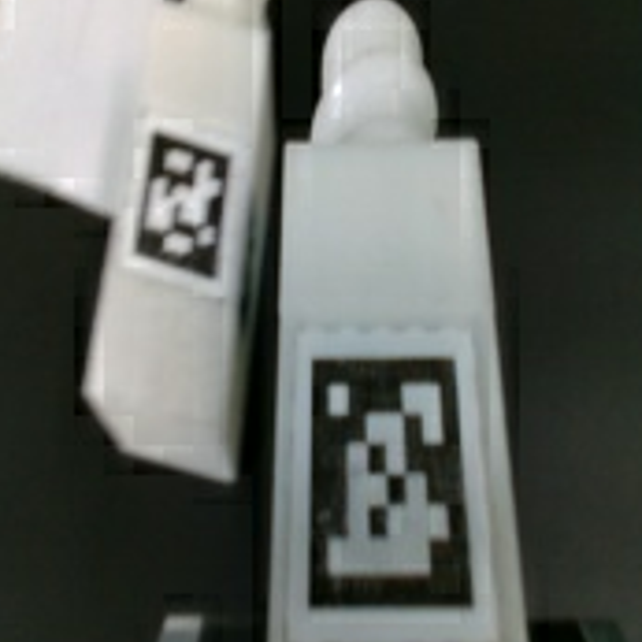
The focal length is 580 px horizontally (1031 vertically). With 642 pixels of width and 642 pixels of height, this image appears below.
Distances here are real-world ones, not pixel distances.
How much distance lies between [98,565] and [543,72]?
0.160m

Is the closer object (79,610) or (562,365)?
(79,610)

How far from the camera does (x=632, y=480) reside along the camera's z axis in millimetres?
165

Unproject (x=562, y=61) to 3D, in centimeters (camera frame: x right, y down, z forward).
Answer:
(8.1, -4.9, 19.5)

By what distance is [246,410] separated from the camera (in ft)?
0.531

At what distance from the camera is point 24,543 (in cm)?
15.4

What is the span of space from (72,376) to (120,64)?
57 mm

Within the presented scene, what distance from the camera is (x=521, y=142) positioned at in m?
0.187

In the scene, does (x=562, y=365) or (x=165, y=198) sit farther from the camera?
(x=562, y=365)

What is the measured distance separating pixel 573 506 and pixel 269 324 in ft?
0.300

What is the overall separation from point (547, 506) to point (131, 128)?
137mm

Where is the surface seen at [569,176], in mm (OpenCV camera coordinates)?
(80, -26, 186)

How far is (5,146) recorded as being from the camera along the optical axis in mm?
178

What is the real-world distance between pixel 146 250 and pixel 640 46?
0.546 feet

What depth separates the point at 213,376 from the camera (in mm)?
137

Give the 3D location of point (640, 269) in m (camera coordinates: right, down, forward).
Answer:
(0.100, -0.009, 0.180)

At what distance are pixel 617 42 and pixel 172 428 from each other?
16.3 cm

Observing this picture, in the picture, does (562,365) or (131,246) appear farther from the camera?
(562,365)

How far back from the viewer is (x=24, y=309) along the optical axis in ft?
0.549

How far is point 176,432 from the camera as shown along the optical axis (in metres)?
0.140

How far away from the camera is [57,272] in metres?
0.170
